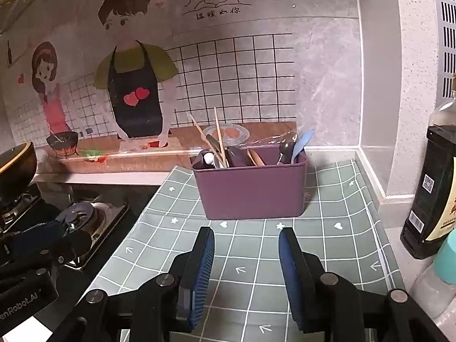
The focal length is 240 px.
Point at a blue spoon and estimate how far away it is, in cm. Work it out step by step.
Position in the image: (306, 136)
Opposite edges: (292, 156), (311, 129)
Apparent span = sqrt((311 - 292)^2 + (156 - 129)^2) = 33 px
Actual span ≈ 5.8 cm
Distance = focal length * actual span / apparent span = 240 * 5.8 / 33 = 42.2 cm
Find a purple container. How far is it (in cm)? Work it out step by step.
Position in the image: (270, 191)
Opposite edges: (197, 184), (304, 180)
Apparent span = sqrt((304 - 197)^2 + (184 - 180)^2) = 107 px
Actual span ≈ 17.7 cm
Distance = focal length * actual span / apparent span = 240 * 17.7 / 107 = 39.7 cm
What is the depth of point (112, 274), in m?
0.315
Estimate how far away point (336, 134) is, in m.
0.507
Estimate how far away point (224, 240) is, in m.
0.385
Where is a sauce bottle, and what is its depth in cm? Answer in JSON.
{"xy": [434, 196], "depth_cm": 23.7}
